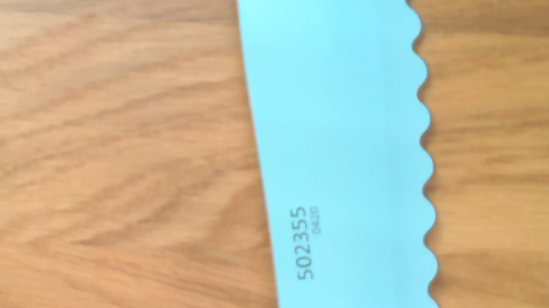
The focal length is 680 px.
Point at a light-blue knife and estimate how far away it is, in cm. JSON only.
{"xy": [340, 173], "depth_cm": 13.7}
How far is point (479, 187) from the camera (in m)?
0.139
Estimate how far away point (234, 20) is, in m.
0.144
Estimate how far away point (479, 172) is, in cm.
13.9
